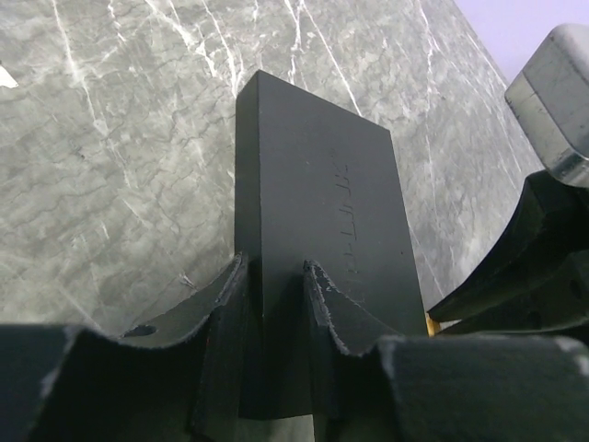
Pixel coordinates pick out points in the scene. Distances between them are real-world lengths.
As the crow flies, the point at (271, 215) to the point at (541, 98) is 0.10 m.
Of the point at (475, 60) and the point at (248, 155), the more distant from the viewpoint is the point at (475, 60).
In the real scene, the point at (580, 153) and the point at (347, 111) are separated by 0.14 m, point to point.
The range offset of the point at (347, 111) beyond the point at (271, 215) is 0.06 m.
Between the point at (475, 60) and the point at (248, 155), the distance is 0.46 m.
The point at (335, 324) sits 0.08 m from the camera.
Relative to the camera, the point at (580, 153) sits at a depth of 0.09 m.
